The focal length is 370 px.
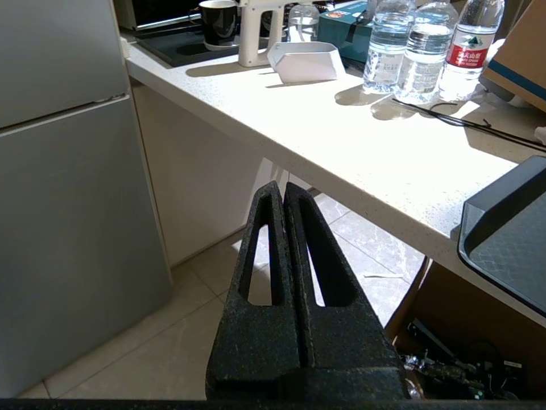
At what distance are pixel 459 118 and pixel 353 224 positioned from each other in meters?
1.109

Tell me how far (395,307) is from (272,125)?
3.384 ft

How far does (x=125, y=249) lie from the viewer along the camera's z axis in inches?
40.93

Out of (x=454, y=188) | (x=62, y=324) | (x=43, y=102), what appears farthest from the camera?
(x=62, y=324)

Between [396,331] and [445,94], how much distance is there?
2.618 feet

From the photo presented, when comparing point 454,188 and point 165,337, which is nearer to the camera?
point 454,188

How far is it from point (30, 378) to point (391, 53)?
1.276 metres

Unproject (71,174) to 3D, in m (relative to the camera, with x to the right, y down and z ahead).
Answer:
(-0.467, -0.070, 0.815)

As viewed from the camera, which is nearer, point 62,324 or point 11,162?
point 11,162

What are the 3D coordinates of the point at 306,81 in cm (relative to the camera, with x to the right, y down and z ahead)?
(6.6, -25.6, 76.4)

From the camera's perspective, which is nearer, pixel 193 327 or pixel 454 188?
pixel 454 188

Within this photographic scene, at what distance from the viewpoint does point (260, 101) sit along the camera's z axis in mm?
688

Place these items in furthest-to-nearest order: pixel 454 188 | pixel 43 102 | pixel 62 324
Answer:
pixel 62 324, pixel 43 102, pixel 454 188

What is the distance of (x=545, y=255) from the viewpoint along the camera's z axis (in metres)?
0.398

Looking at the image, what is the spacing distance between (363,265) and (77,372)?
112.1 centimetres

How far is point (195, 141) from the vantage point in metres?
1.144

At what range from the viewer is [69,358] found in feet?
3.624

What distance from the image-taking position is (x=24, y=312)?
906mm

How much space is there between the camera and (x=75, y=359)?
3.693 ft

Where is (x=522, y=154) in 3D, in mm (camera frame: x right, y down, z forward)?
(363, -74, 555)

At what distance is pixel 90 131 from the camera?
79.8 cm

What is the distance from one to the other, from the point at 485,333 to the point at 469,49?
0.904m

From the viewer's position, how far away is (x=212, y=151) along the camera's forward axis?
1215 mm
